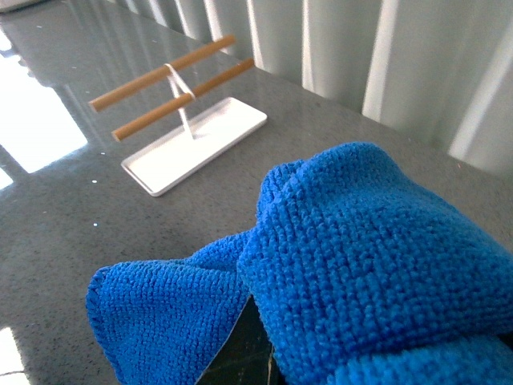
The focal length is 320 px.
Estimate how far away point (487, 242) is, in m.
0.07
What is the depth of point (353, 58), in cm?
56.4
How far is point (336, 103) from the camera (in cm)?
61.5
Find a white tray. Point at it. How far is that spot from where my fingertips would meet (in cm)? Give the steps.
Where the fingertips would meet: at (281, 268), depth ~ 10.0 cm
White tray: at (173, 156), depth ~ 54.6 cm
Ahead = object depth - fingertip depth = 54.6 - 10.0 = 44.6 cm
Right of the fingertips ~ -15.0 cm
Down from the fingertips ~ -9.0 cm
Total distance = sqrt(ahead**2 + right**2 + down**2) = sqrt(44.6**2 + (-15.0)**2 + (-9.0)**2) = 47.9 cm
